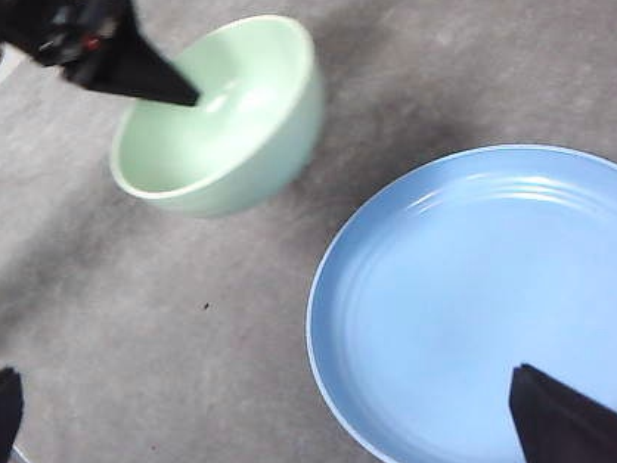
estimated depth of the bowl seen at column 217, row 120 (millimeters) = 445
distance from camera to the plate seen at column 514, row 310 (millimeters) = 363
pixel column 312, row 165 vs pixel column 366, row 260 depth delta (millimeters) = 84
depth of pixel column 490, row 117 (millimeters) = 451
estimated depth of pixel column 586, row 37 (millimeters) = 457
